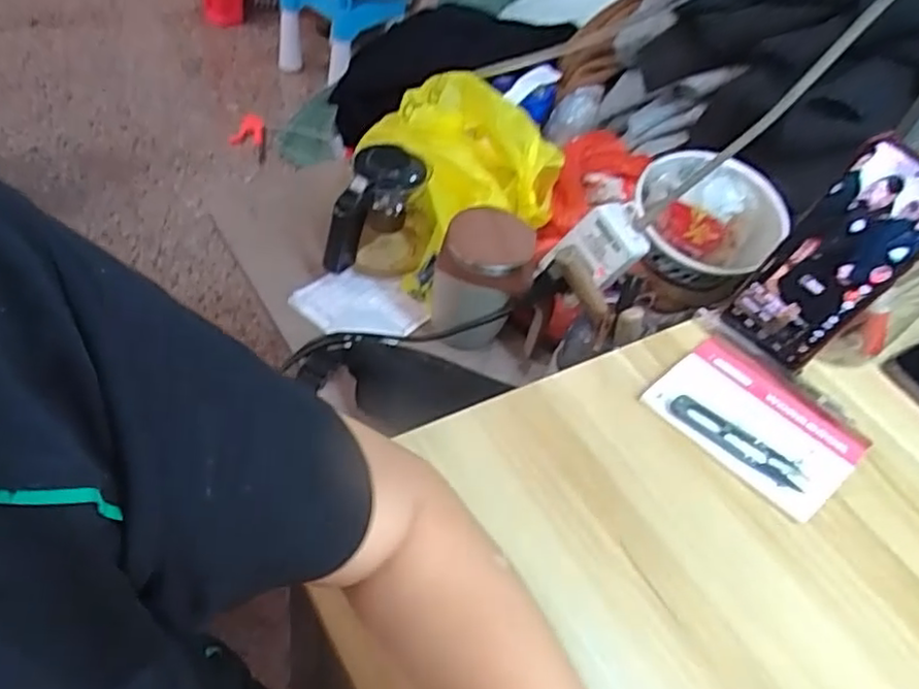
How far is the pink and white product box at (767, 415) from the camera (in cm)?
50.8
